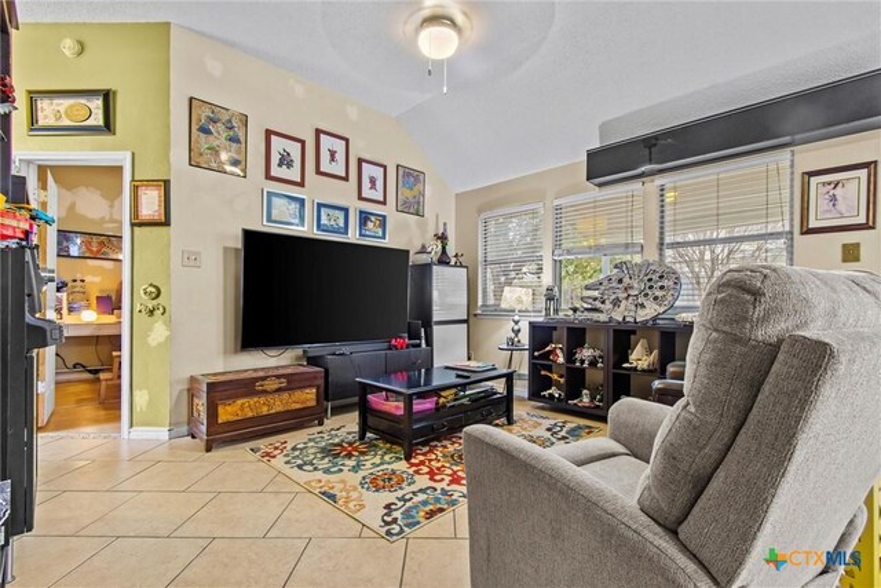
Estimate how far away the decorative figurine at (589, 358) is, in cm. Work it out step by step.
Endpoints: (572, 356), (603, 356)
Actual size ≈ 26.7 cm
Size in the image = 603 - 572 = 31 px
Focal length ≈ 430 px
Depth = focal length * actual size / size in the image = 430 * 26.7 / 31 = 370.4 cm
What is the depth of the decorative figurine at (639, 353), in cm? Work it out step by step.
Endpoints: (623, 364), (657, 363)
Actual size ≈ 27.9 cm
Size in the image = sqrt((657 - 623)^2 + (364 - 363)^2) = 34 px
Depth = focal length * actual size / size in the image = 430 * 27.9 / 34 = 352.9 cm
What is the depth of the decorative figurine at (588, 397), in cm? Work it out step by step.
Endpoints: (568, 400), (603, 400)
Actual size ≈ 31.1 cm
Size in the image = 603 - 568 = 35 px
Depth = focal length * actual size / size in the image = 430 * 31.1 / 35 = 382.1 cm
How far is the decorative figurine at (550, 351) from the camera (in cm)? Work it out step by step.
Endpoints: (533, 352), (564, 360)
Actual size ≈ 29.9 cm
Size in the image = sqrt((564 - 533)^2 + (360 - 352)^2) = 32 px
Depth = focal length * actual size / size in the image = 430 * 29.9 / 32 = 401.8 cm
